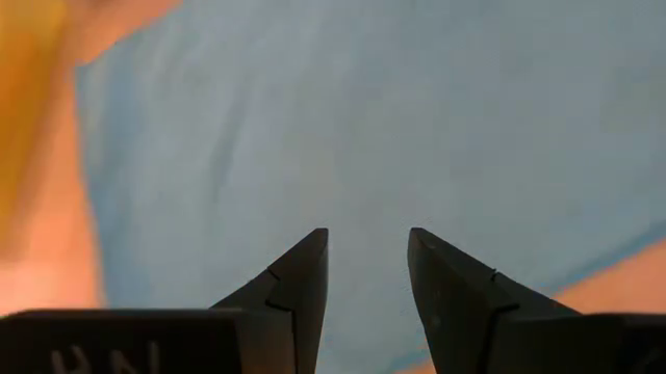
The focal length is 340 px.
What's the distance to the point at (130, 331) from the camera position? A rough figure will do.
About 3 cm
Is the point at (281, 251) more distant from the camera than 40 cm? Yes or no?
No
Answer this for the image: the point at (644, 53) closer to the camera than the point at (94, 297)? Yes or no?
Yes
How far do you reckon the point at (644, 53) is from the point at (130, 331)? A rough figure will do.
About 23 cm
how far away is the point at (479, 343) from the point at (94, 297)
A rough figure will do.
About 23 cm
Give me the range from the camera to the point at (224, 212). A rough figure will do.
About 20 cm
